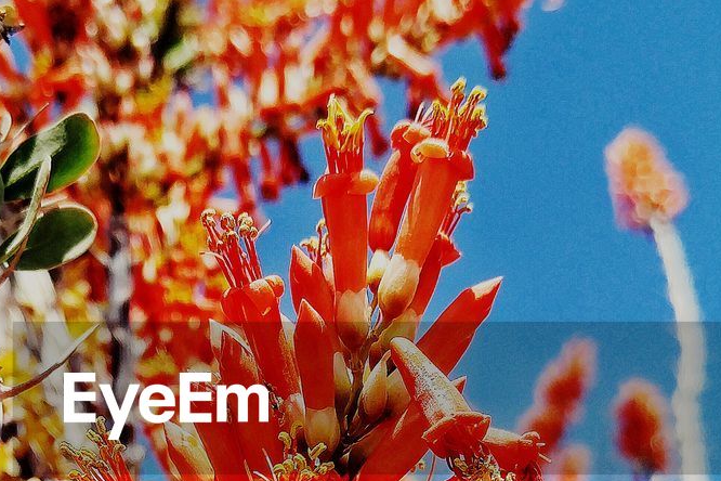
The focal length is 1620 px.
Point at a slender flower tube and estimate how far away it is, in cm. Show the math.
Location: (346, 219)
Endpoints: (338, 100), (355, 347)
Size in pixels = √((355 - 338)² + (347 - 100)²) = 248 px
Actual size ≈ 2.8 cm
Depth = focal length · actual size / size in pixels = 1620 · 2.8 / 248 = 18.3 cm
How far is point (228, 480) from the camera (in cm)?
18.0
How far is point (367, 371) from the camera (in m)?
0.178
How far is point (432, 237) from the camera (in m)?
0.181
